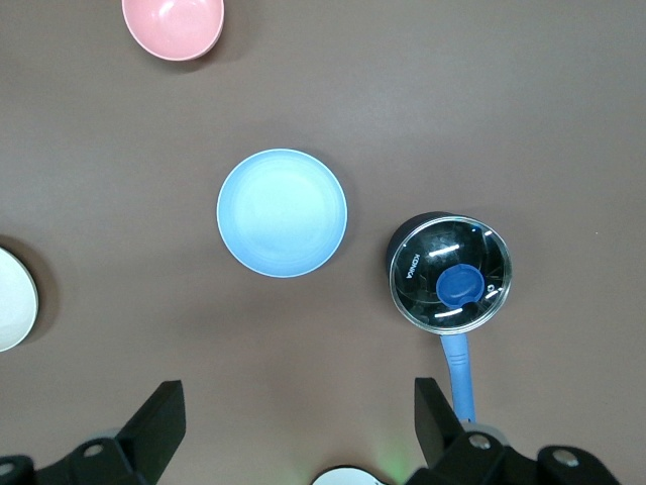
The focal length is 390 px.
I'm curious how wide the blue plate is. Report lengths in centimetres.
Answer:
~20.0 cm
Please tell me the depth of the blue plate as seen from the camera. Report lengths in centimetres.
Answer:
~61.5 cm
